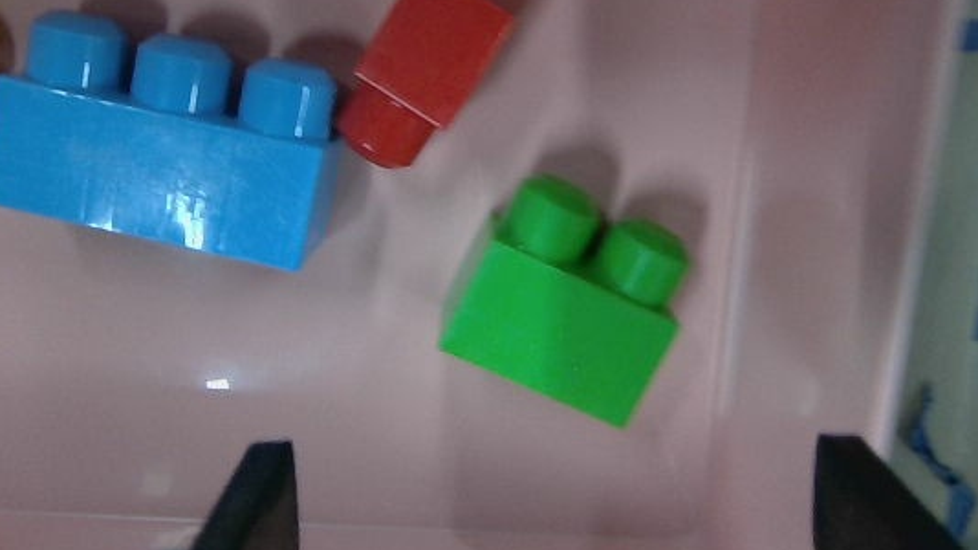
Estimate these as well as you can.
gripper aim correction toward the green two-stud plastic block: right: 0.8 cm; up: 0.6 cm
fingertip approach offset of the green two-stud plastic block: 8.7 cm
